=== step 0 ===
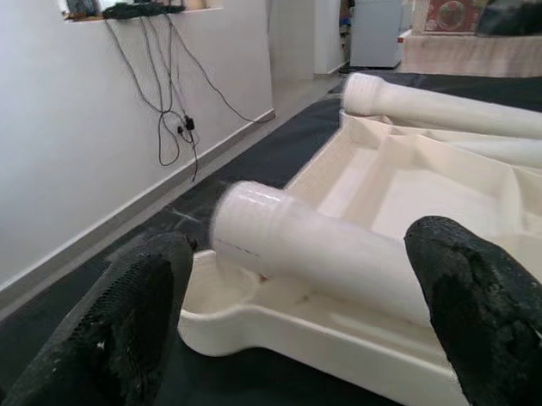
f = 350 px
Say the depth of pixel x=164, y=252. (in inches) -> 3.3 inches
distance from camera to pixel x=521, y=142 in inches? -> 10.9 inches
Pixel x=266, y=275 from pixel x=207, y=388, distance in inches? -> 2.6 inches
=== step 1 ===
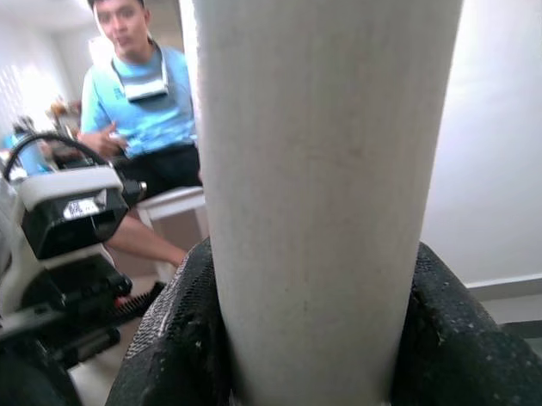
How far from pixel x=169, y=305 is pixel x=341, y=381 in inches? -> 1.3 inches
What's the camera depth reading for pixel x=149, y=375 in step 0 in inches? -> 2.8 inches
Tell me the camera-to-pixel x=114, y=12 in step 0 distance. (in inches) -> 51.3 inches
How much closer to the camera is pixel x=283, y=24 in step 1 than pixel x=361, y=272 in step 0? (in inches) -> 4.3 inches
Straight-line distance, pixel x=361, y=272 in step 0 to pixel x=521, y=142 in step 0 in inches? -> 8.4 inches
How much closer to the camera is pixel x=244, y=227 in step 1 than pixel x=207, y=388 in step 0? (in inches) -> 5.1 inches
